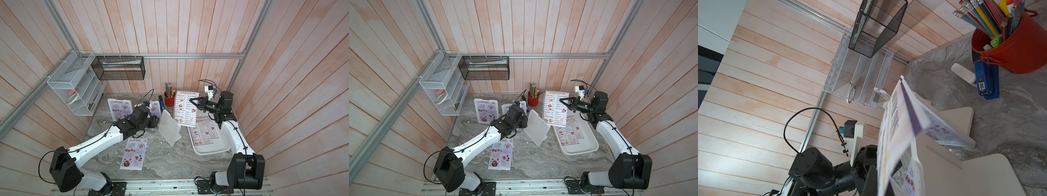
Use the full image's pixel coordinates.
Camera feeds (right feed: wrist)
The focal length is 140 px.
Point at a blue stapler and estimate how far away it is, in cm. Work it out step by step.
Pixel: (986, 81)
Edges: (975, 75), (998, 71)
Size in pixels = √((998 - 975)² + (75 - 71)²) = 23 px
Physical size ≈ 5.9 cm
Distance = focal length × physical size / size in pixels = 140 × 5.9 / 23 = 35.9 cm
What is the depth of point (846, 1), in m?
0.64
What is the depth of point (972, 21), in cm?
30.3
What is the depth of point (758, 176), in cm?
73.2
